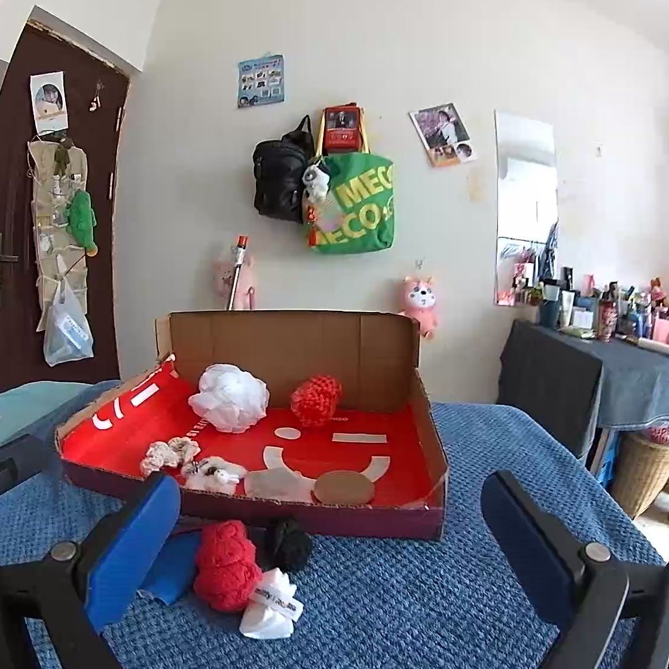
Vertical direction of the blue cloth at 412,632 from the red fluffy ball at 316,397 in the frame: down
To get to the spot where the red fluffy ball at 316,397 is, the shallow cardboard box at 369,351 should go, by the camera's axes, 7cm to the left, 6cm down and 4cm back.
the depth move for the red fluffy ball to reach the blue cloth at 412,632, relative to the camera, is closer
